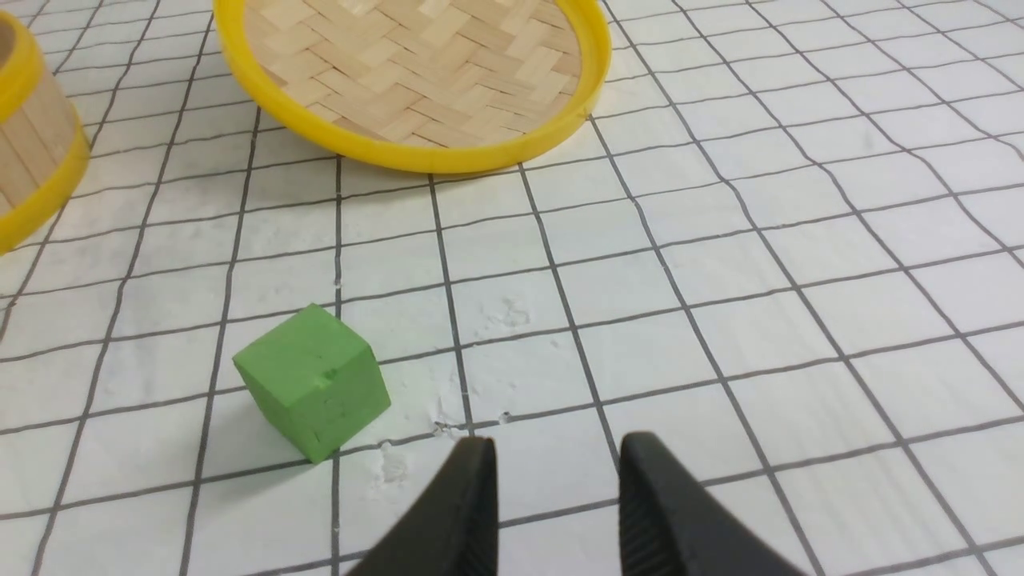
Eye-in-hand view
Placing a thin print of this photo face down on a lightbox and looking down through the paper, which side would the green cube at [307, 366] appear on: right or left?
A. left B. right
B
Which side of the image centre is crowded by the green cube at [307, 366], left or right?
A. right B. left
B
